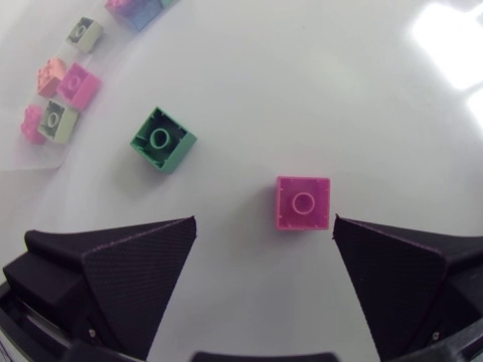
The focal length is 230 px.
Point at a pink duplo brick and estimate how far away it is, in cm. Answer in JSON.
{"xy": [301, 191], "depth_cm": 12.4}
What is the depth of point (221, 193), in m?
0.150
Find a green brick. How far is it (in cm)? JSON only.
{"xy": [163, 142], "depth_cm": 14.0}
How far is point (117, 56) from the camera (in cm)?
16.0
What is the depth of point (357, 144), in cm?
15.6
